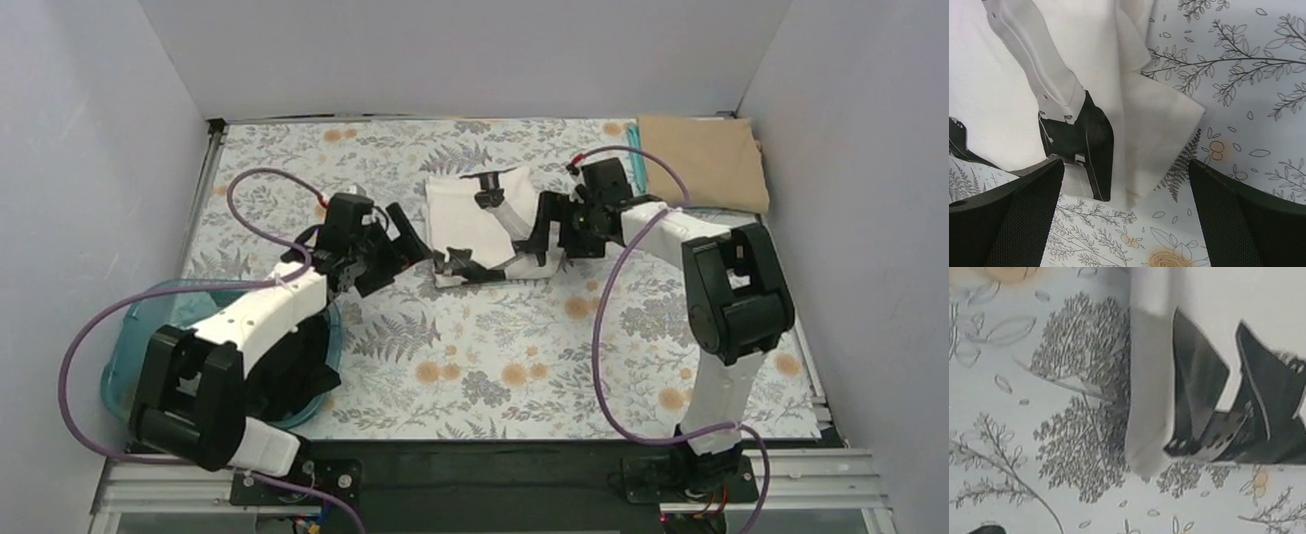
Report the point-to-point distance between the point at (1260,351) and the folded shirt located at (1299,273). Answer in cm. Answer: I get 4 centimetres.
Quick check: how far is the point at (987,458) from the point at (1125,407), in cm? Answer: Roughly 7 centimetres in a straight line.
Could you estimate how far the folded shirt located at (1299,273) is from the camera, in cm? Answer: I'd estimate 22 centimetres.
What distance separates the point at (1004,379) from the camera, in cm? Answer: I'd say 21 centimetres.
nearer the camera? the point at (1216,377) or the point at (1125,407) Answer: The closer one is the point at (1216,377).
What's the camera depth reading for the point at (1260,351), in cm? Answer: Maybe 22 centimetres.
